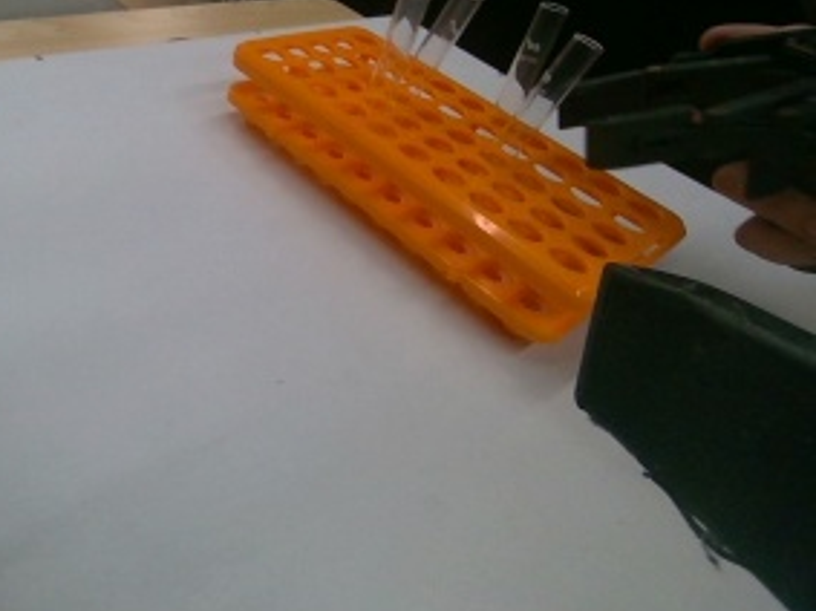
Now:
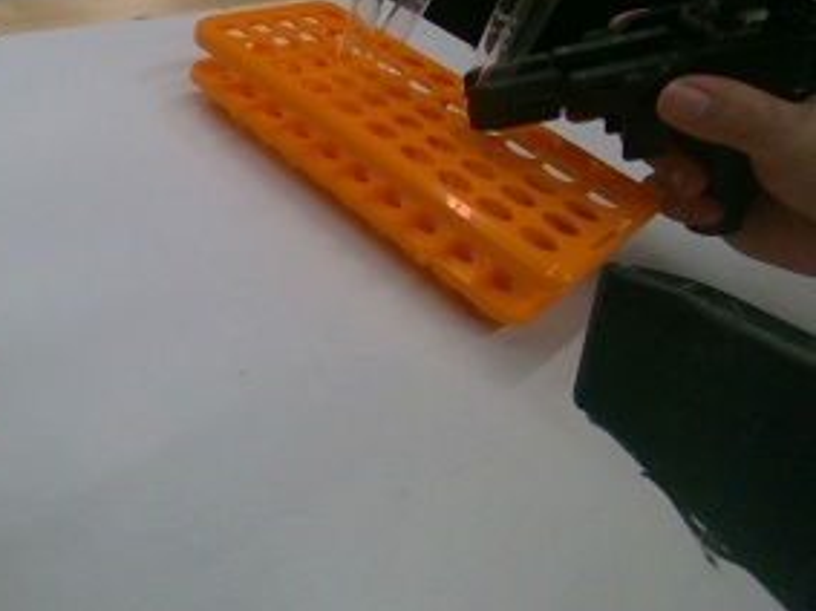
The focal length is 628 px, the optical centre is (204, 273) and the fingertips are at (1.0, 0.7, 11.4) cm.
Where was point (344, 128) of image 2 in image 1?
[377, 149]
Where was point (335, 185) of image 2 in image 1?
[368, 205]
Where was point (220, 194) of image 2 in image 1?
[256, 211]
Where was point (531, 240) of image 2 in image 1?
[559, 260]
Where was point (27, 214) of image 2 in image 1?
[72, 226]
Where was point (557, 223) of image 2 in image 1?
[585, 245]
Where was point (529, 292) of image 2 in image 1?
[557, 311]
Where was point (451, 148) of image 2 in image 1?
[481, 171]
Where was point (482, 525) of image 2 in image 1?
[509, 534]
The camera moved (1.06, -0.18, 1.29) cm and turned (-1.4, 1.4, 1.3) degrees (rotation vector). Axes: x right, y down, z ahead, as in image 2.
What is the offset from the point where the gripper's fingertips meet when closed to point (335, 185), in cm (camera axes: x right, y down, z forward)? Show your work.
In image 1: (368, 205)
Lens distortion: small
With the camera's turn undone = (368, 205) rotated by (1.4, -1.4, -1.3) degrees = (350, 186)
Disparity in x = 350 − 335 = 15 px
Pixels from centre = 350 − 204 = 146 px
Depth = (focal length × move right − pixels from centre × move ahead) / disparity = (628 × 1.06 − 146 × 1.29) / 15 = (665.68 − 188.34) / 15 = 477.34 / 15 = 31.8 cm
Right of the camera = (x − centre x) × depth / focal length = (335 − 204) × 31.8 / 628 = 6.6 cm
Down from the camera = (y − centre y) × depth / focal length = (185 − 273) × 31.8 / 628 = -4.5 cm
From the fingertips = (right, down, depth) − fingertips = (6.6, -4.5, 31.8) − (1.0, 0.7, 11.4) = (5.6, -5.2, 20.4) cm
Between the fingers? no
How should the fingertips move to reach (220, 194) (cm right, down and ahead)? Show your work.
In image 1: (256, 211)
Lens distortion: small
With the camera's turn undone = (256, 211) rotated by (1.4, -1.4, -1.3) degrees = (239, 195)
Disparity in x = 239 − 220 = 19 px
Pixels from centre = 239 − 204 = 35 px
Depth = (focal length × move right − pixels from centre × move ahead) / disparity = (628 × 1.06 − 35 × 1.29) / 19 = (665.68 − 45.15) / 19 = 620.53 / 19 = 32.7 cm
Right of the camera = (x − centre x) × depth / focal length = (220 − 204) × 32.7 / 628 = 0.8 cm
Down from the camera = (y − centre y) × depth / focal length = (194 − 273) × 32.7 / 628 = -4.1 cm
From the fingertips = (right, down, depth) − fingertips = (0.8, -4.1, 32.7) − (1.0, 0.7, 11.4) = (-0.2, -4.8, 21.3) cm
Between the fingers? no
